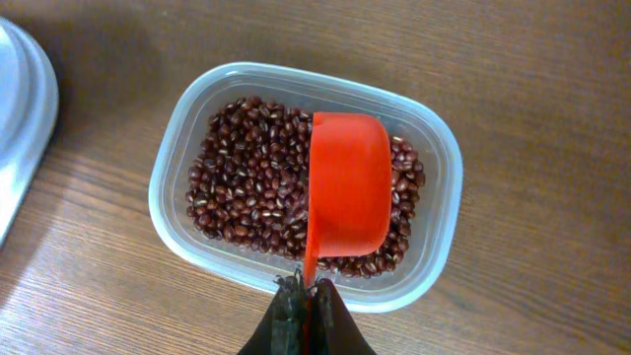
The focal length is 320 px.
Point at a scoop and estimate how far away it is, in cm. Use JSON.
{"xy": [349, 158], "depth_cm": 10.5}
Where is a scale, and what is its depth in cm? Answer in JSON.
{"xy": [30, 92], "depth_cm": 23.2}
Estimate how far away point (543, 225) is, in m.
0.231
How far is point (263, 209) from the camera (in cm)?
20.0
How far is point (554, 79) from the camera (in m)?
0.251
